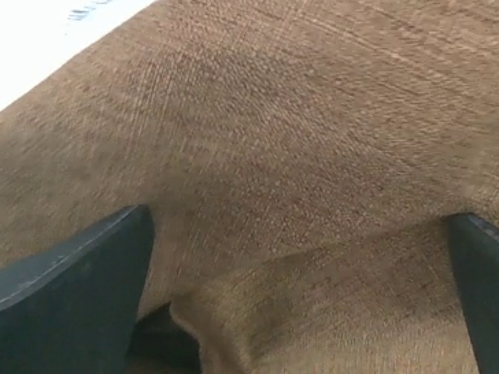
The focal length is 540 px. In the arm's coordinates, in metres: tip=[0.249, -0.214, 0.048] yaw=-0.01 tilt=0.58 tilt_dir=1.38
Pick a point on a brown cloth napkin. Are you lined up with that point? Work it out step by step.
Brown cloth napkin: at (492, 22)
Spot straight below the gripper: (298, 222)
Offset right in the image ≈ 0.042 m
Offset up in the image ≈ 0.055 m
Image right, in the arm's axes = (cos(yaw), sin(yaw)) = (cos(-0.01), sin(-0.01)) = (1.000, -0.010)
Image up, in the arm's axes = (-sin(yaw), cos(yaw)) = (0.010, 1.000)
Move = offset right · image right + offset up · image up = 0.042 · (1.000, -0.010) + 0.055 · (0.010, 1.000) = (0.043, 0.055) m
Target = tip + move = (0.249, -0.214) + (0.043, 0.055) = (0.292, -0.159) m
Length of the move = √(0.043² + 0.055²) = 0.070 m
Lined up (within 0.02 m)? 0.070 ≥ 0.02, so no
